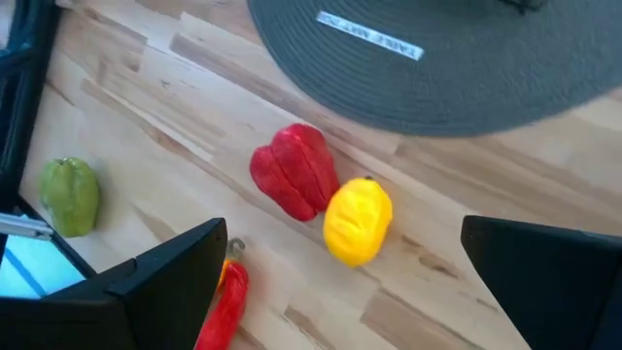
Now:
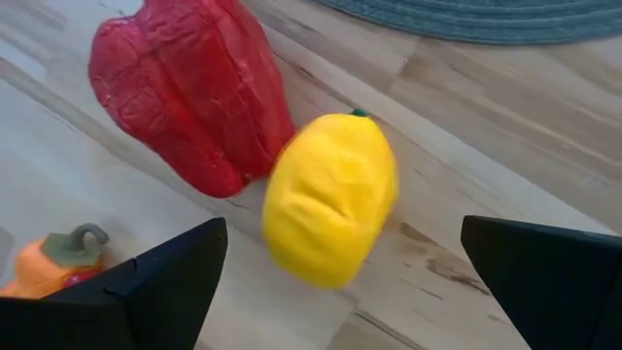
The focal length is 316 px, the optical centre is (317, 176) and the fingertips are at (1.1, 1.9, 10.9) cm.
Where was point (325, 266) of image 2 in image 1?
[350, 252]
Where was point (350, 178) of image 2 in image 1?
[362, 210]
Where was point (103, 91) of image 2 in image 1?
[255, 176]
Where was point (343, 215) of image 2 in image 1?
[359, 227]
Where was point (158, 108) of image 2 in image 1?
[276, 181]
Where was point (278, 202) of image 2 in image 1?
[330, 222]
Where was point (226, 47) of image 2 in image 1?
[305, 157]
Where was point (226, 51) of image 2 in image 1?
[305, 158]
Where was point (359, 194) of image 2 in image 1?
[366, 218]
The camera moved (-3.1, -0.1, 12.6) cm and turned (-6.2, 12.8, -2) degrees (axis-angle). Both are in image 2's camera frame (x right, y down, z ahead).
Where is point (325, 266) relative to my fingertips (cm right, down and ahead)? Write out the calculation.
Match in image 1: (350, 252)
Lens distortion: small
Corrected for the turn = (350, 252) rotated by (6.2, -12.8, 2) degrees = (277, 216)
Disparity in y = 216 − 266 = -50 px
Pixels from centre = 216 − 176 = 40 px
Depth = (focal length × move down − pixels from centre × move ahead) ÷ disparity = (316 × (-0.1) − 40 × 12.6) ÷ (-50) = (-31.6 − 504) ÷ (-50) = -535.6 ÷ (-50) = 10.7 cm
Right of the camera = (x − centre x) × depth ÷ focal length = (325 − 317) × 10.7 ÷ 316 = 0.3 cm
Down from the camera = (y − centre y) × depth ÷ focal length = (266 − 176) × 10.7 ÷ 316 = 3.0 cm
Offset = (right, down, depth) − fingertips = (0.3, 3.0, 10.7) − (1.1, 1.9, 10.9) = (-0.8, 1.1, -0.2) cm
Between the fingers? maybe
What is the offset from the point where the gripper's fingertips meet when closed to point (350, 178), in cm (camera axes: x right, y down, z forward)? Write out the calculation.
Match in image 1: (362, 210)
Lens distortion: small
Corrected for the turn = (362, 210) rotated by (6.2, -12.8, 2) degrees = (290, 176)
Disparity in x = 290 − 350 = -60 px
Pixels from centre = 290 − 317 = -27 px
Depth = (focal length × move right − pixels from centre × move ahead) ÷ disparity = (316 × (-3.1) − (-27) × 12.6) ÷ (-60) = (-979.6 − (-340.2)) ÷ (-60) = -639.4 ÷ (-60) = 10.7 cm
Right of the camera = (x − centre x) × depth ÷ focal length = (350 − 317) × 10.7 ÷ 316 = 1.1 cm
Down from the camera = (y − centre y) × depth ÷ focal length = (178 − 176) × 10.7 ÷ 316 = 0.1 cm
Offset = (right, down, depth) − fingertips = (1.1, 0.1, 10.7) − (1.1, 1.9, 10.9) = (0.0, -1.8, -0.2) cm
Between the fingers? maybe
